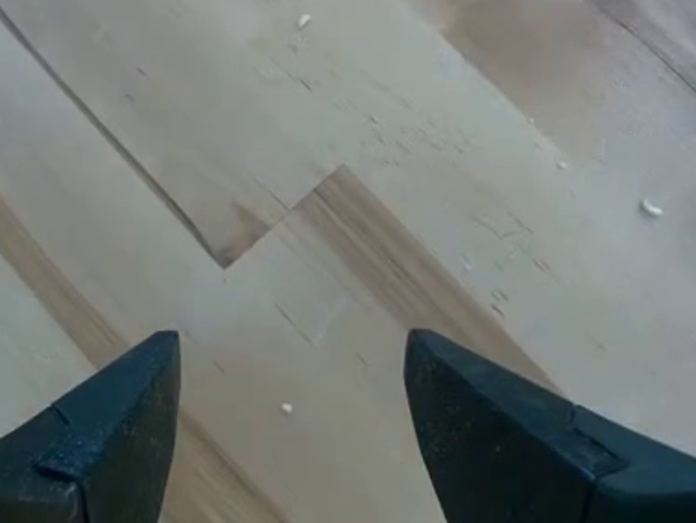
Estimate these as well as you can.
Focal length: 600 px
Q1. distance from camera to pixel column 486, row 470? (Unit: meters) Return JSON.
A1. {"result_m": 0.085}

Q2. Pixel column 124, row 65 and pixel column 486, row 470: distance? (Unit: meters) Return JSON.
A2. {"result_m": 0.140}

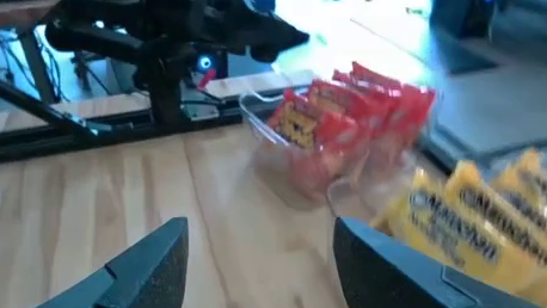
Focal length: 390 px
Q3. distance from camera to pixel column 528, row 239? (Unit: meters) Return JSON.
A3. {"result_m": 0.344}

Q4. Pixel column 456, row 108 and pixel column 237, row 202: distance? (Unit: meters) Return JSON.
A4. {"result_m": 2.461}

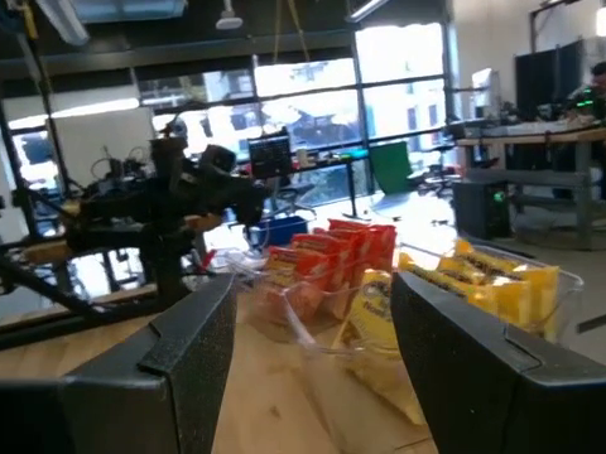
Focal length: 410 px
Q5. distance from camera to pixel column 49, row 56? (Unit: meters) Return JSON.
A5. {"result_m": 3.943}

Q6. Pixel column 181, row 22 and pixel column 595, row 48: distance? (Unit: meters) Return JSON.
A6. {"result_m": 3.793}

